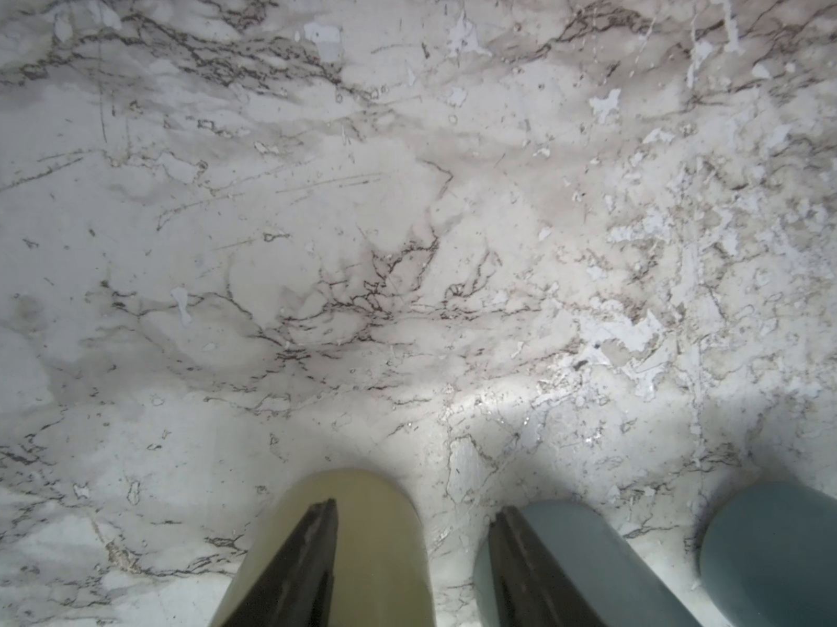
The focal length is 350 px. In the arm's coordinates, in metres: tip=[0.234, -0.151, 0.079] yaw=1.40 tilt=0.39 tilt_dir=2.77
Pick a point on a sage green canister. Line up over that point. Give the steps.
Sage green canister: at (803, 562)
Spot straight below the gripper: (397, 422)
Error right in the image ≈ 0.156 m
Error up in the image ≈ -0.042 m
Image right, in the arm's axes = (cos(yaw), sin(yaw)) = (cos(1.40), sin(1.40)) = (0.170, 0.985)
Image up, in the arm's axes = (-sin(yaw), cos(yaw)) = (-0.985, 0.170)
Move = error right × image right + error up × image up = 0.156 × (0.170, 0.985) + (-0.042) × (-0.985, 0.170) = (0.068, 0.147) m
Target = tip + move = (0.234, -0.151) + (0.068, 0.147) = (0.302, -0.004) m
Length of the move = √(0.068² + 0.147²) = 0.162 m
Already lined up (within 0.02 m)? 0.162 ≥ 0.02, so no
